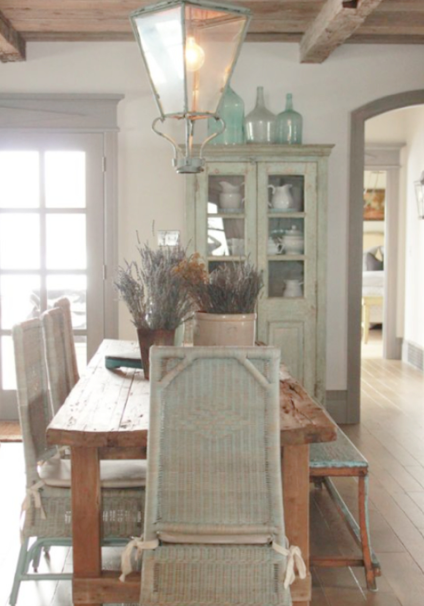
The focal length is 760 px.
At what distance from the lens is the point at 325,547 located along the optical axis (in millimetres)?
3240

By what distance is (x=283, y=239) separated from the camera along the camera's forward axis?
201 inches

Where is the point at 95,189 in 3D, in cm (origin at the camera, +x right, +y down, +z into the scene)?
(-83, -81, 540)

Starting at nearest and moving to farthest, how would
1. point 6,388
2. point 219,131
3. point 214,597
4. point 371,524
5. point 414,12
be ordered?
point 214,597, point 219,131, point 371,524, point 414,12, point 6,388

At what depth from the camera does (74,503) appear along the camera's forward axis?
2340 mm

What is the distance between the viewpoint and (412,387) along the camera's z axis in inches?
266

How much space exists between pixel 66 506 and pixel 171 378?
0.79 metres

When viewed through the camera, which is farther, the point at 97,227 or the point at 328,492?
the point at 97,227

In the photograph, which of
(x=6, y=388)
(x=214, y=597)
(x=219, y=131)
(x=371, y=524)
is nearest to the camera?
(x=214, y=597)

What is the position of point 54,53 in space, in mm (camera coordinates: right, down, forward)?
(-1106, -1756, 5316)

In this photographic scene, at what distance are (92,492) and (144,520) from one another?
29 cm

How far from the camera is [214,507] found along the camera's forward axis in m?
2.08

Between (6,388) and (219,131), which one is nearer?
(219,131)

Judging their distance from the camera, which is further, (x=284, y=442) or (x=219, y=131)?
(x=219, y=131)

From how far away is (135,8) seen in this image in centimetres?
448

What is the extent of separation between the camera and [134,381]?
3.00 meters

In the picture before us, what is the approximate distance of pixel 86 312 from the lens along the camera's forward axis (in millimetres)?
5453

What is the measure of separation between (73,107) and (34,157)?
45 centimetres

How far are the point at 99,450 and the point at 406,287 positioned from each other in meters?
6.44

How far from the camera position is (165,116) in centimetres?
275

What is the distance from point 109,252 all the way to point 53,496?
306cm

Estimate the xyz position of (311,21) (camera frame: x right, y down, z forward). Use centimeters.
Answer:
(63, -180, 484)

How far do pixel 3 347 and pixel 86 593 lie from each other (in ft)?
11.1
